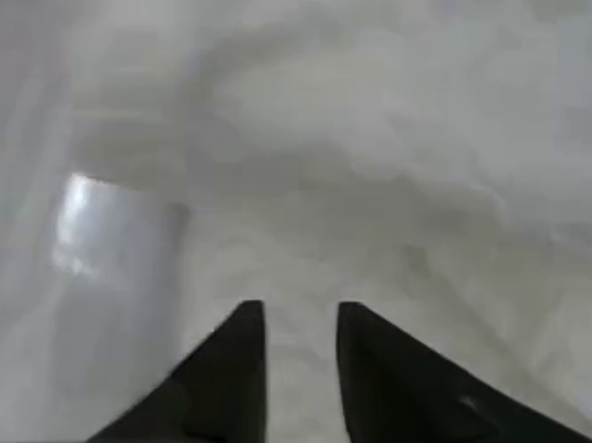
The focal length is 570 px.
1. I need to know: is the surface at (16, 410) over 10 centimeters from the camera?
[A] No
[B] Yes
B
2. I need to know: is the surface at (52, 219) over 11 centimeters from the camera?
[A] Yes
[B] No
A
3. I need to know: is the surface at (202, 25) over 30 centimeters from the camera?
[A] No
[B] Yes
A
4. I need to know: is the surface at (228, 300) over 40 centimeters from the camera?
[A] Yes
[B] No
B
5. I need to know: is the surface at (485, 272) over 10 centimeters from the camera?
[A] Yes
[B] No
A
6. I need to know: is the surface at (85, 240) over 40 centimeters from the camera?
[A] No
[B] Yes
A
